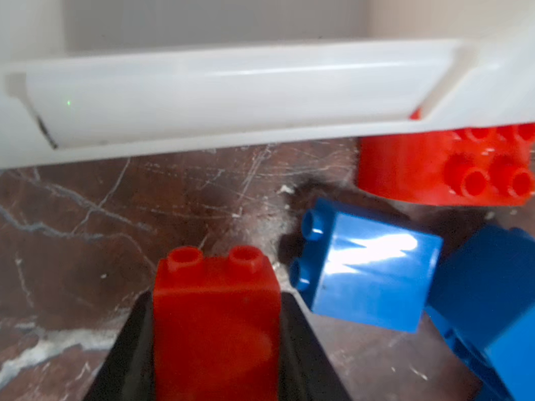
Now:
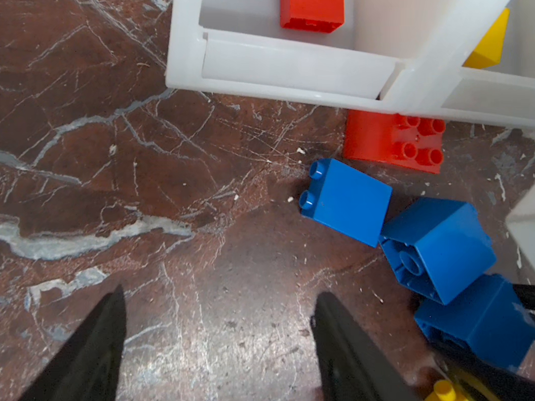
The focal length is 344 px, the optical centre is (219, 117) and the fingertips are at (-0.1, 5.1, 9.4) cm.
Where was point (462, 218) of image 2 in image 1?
out of view
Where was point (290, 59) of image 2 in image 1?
[226, 88]
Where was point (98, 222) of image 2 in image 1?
out of view
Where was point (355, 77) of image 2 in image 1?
[367, 91]
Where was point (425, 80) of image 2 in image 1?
[528, 71]
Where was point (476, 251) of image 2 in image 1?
out of view
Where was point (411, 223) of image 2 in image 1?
[475, 296]
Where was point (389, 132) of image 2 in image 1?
[436, 159]
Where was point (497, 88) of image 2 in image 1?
out of view
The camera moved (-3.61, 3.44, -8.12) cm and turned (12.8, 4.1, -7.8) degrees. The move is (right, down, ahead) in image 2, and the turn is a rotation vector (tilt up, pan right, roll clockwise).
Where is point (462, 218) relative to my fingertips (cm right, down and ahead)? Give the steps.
In image 1: out of view, so can't triangulate
Estimated depth ~ 17.4 cm
Right of the camera ~ 12.3 cm
Down from the camera ~ 4.8 cm
From the fingertips = (right, down, depth) - fingertips = (12.3, 4.8, 17.4) - (-0.1, 5.1, 9.4) = (12.4, -0.3, 8.0) cm
Between the fingers? no
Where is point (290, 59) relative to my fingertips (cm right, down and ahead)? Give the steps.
In image 1: (226, 88)
Lens distortion: small
Corrected for the turn = (226, 88) rotated by (-12.8, -4.1, 7.8) degrees = (200, 165)
Parallax in y = 165 - 59 = 106 px
Pixels from centre = 165 - 117 = 48 px
Depth = (focal length * move down - pixels from centre * move ahead) / parallax = (344 * 3.44 - 48 * (-8.12)) / 106 = (1183.36 - (-389.76)) / 106 = 1573.12 / 106 = 14.8 cm
Right of the camera ~ 3.1 cm
Down from the camera ~ -2.3 cm
From the fingertips = (right, down, depth) - fingertips = (3.1, -2.3, 14.8) - (-0.1, 5.1, 9.4) = (3.2, -7.4, 5.4) cm
Between the fingers? no
